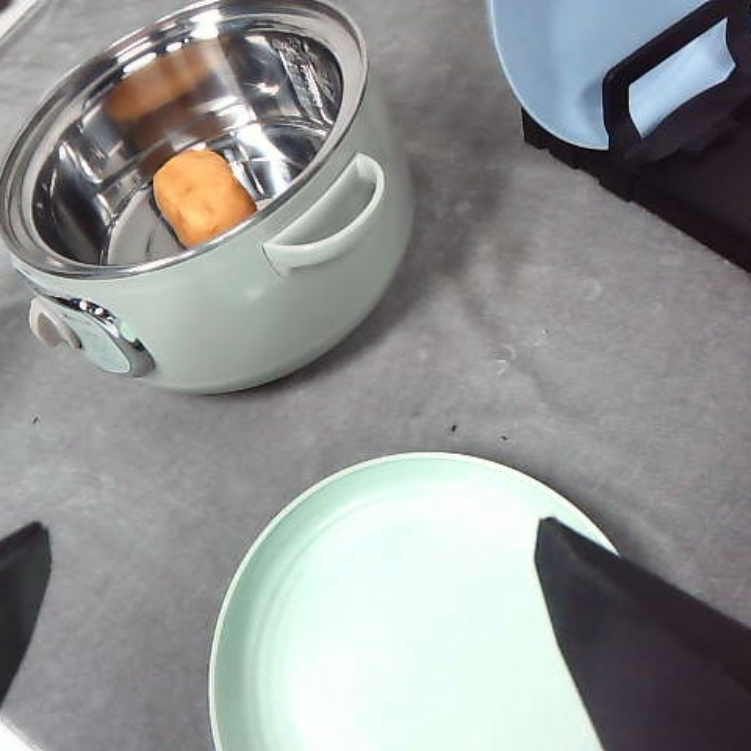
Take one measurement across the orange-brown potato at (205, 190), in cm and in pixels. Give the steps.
Actual span ≈ 4.8 cm
Edge pixels: (166, 216), (230, 174)
Span in pixels = √((230 - 166)² + (216 - 174)²) = 77 px
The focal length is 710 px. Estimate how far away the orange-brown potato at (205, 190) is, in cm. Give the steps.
Distance from the camera = focal length · actual span / span in pixels = 710 · 4.8 / 77 = 44.3 cm
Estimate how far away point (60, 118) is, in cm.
47.3
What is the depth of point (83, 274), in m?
0.372
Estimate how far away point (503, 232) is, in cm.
46.0
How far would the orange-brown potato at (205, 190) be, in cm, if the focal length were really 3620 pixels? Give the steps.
Distance from the camera = focal length · actual span / span in pixels = 3620 · 4.8 / 77 = 225.7 cm
